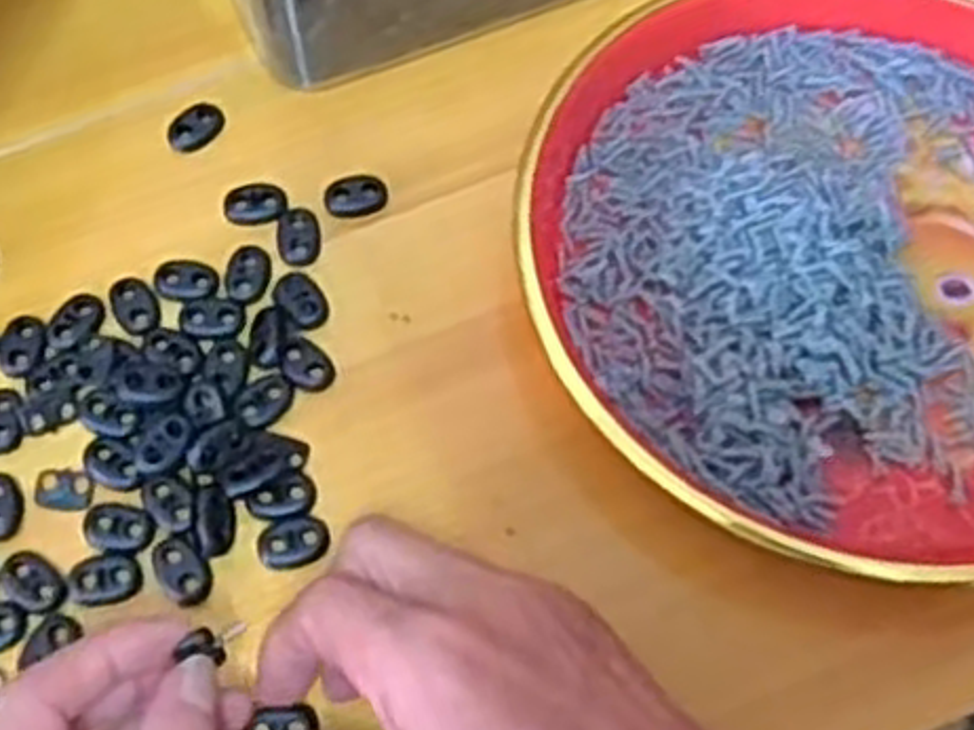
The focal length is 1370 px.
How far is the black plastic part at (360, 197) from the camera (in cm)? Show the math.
Endpoints: (323, 197), (388, 197)
Real size ≈ 2.3 cm
Size in pixels = 388 − 323 = 65 px
Depth = focal length × real size ÷ size in pixels = 1370 × 2.3 ÷ 65 = 48.5 cm
